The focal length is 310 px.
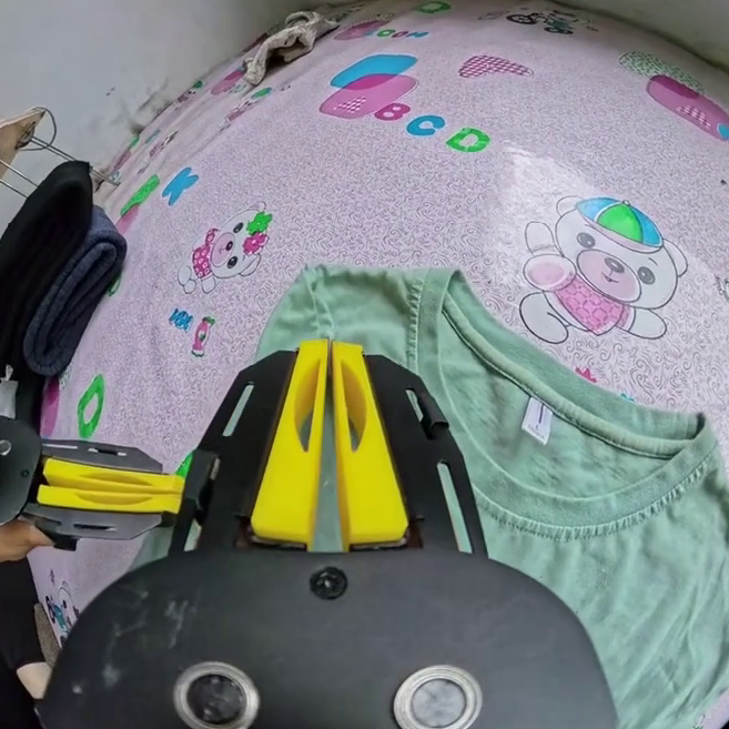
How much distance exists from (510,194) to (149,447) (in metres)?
0.618

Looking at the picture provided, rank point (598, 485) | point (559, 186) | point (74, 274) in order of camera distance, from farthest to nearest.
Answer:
point (74, 274) → point (559, 186) → point (598, 485)

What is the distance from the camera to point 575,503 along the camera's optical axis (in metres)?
0.252

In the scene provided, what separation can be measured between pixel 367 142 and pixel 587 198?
0.396 meters

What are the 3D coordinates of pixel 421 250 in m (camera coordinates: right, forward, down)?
(0.077, 0.396, -0.149)

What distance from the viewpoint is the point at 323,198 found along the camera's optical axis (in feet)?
1.606

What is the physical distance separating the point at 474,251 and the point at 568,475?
27.7 centimetres

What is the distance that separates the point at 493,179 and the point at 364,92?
1.486 ft

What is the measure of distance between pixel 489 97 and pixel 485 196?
29.0cm

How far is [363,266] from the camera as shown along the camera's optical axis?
417 mm

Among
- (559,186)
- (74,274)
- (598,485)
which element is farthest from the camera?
(74,274)

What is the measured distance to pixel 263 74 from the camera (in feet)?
2.657

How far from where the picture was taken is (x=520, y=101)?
41.8cm

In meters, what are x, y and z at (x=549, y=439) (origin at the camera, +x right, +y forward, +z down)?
(0.183, 0.279, 0.075)

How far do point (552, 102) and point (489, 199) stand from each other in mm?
301

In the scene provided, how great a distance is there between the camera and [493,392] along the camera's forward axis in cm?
31.1

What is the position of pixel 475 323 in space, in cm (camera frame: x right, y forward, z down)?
(12.3, 33.6, -4.4)

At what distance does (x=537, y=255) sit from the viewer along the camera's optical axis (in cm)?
34.0

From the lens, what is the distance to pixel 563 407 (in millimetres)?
281

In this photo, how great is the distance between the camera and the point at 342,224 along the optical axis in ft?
1.492

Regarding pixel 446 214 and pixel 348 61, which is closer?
pixel 446 214

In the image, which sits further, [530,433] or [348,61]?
[348,61]
